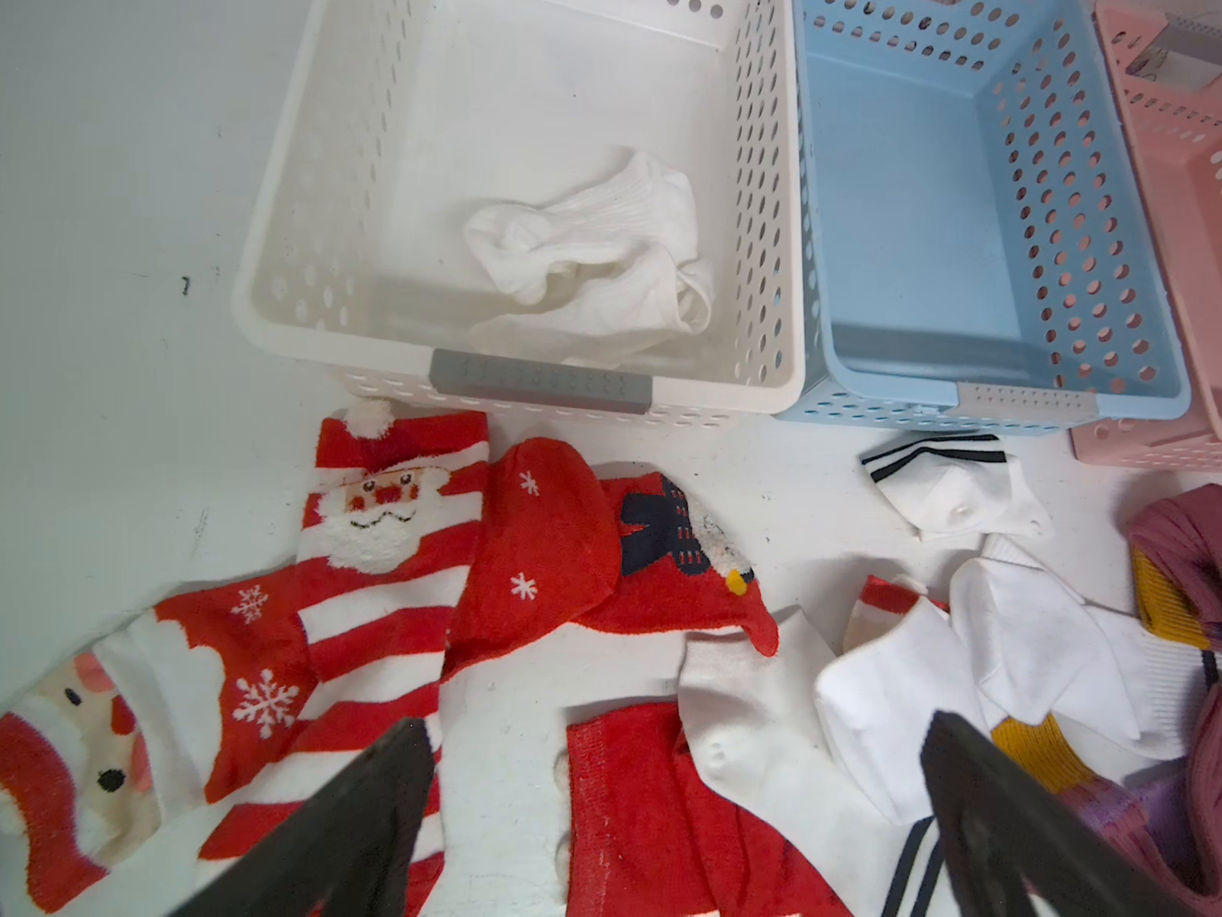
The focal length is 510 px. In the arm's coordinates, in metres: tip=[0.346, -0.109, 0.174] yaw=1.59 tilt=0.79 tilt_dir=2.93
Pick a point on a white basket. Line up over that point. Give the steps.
White basket: at (454, 106)
Going straight down, the gripper lands at: (607, 668)
Error right in the picture ~ -0.101 m
Error up in the picture ~ 0.287 m
Picture right, in the arm's axes = (cos(yaw), sin(yaw)) = (cos(1.59), sin(1.59)) = (-0.019, 1.000)
Picture up, in the arm's axes = (-sin(yaw), cos(yaw)) = (-1.000, -0.019)
Move = error right * picture right + error up * picture up = -0.101 * (-0.019, 1.000) + 0.287 * (-1.000, -0.019) = (-0.285, -0.106) m
Goal = tip + move = (0.346, -0.109) + (-0.285, -0.106) = (0.061, -0.215) m
Distance to move = sqrt((-0.285)**2 + (-0.106)**2) = 0.304 m
Lined up to begin with (within 0.02 m)? 0.304 >= 0.02, so no
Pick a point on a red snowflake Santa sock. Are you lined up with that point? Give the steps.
Red snowflake Santa sock: at (392, 517)
Going straight down, the gripper lands at: (607, 668)
Error right in the picture ~ -0.094 m
Error up in the picture ~ 0.060 m
Picture right, in the arm's axes = (cos(yaw), sin(yaw)) = (cos(1.59), sin(1.59)) = (-0.019, 1.000)
Picture up, in the arm's axes = (-sin(yaw), cos(yaw)) = (-1.000, -0.019)
Move = error right * picture right + error up * picture up = -0.094 * (-0.019, 1.000) + 0.060 * (-1.000, -0.019) = (-0.058, -0.095) m
Goal = tip + move = (0.346, -0.109) + (-0.058, -0.095) = (0.288, -0.204) m
Distance to move = sqrt((-0.058)**2 + (-0.095)**2) = 0.111 m
Lined up (within 0.02 m)? 0.111 >= 0.02, so no
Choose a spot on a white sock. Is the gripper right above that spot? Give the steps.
White sock: at (637, 212)
Going straight down, the gripper lands at: (607, 668)
Error right in the picture ~ 0.004 m
Error up in the picture ~ 0.215 m
Picture right, in the arm's axes = (cos(yaw), sin(yaw)) = (cos(1.59), sin(1.59)) = (-0.019, 1.000)
Picture up, in the arm's axes = (-sin(yaw), cos(yaw)) = (-1.000, -0.019)
Move = error right * picture right + error up * picture up = 0.004 * (-0.019, 1.000) + 0.215 * (-1.000, -0.019) = (-0.215, 0.000) m
Goal = tip + move = (0.346, -0.109) + (-0.215, 0.000) = (0.131, -0.109) m
Distance to move = sqrt((-0.215)**2 + 0.000**2) = 0.215 m
Lined up (within 0.02 m)? 0.215 >= 0.02, so no
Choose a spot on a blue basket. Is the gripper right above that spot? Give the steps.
Blue basket: at (988, 303)
Going straight down, the gripper lands at: (607, 668)
Error right in the picture ~ 0.255 m
Error up in the picture ~ 0.216 m
Picture right, in the arm's axes = (cos(yaw), sin(yaw)) = (cos(1.59), sin(1.59)) = (-0.019, 1.000)
Picture up, in the arm's axes = (-sin(yaw), cos(yaw)) = (-1.000, -0.019)
Move = error right * picture right + error up * picture up = 0.255 * (-0.019, 1.000) + 0.216 * (-1.000, -0.019) = (-0.221, 0.251) m
Goal = tip + move = (0.346, -0.109) + (-0.221, 0.251) = (0.125, 0.142) m
Distance to move = sqrt((-0.221)**2 + 0.251**2) = 0.334 m
Lined up (within 0.02 m)? 0.334 >= 0.02, so no
